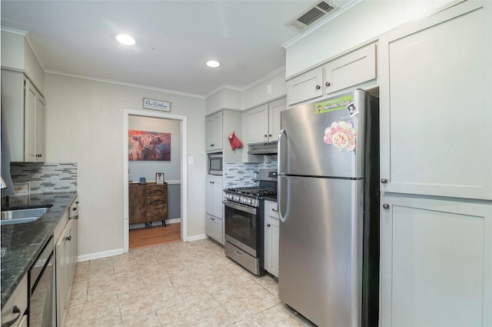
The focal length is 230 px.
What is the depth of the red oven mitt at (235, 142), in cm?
356.6
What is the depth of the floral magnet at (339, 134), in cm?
155.9
